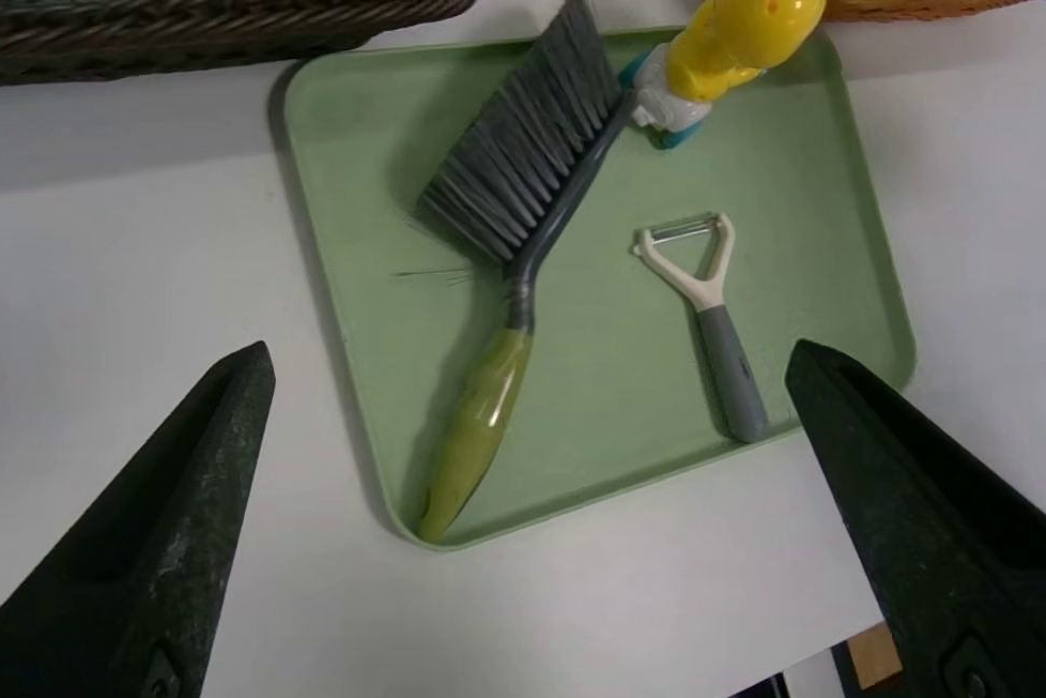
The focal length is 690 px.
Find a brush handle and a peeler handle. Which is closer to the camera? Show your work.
Brush handle: at (497, 376), depth ≈ 35.5 cm
Peeler handle: at (735, 383), depth ≈ 41.4 cm
Compare the depths: 35.5 < 41.4
Answer: brush handle
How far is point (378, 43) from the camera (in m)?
0.386
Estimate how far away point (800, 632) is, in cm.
43.4
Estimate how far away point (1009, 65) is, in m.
0.541
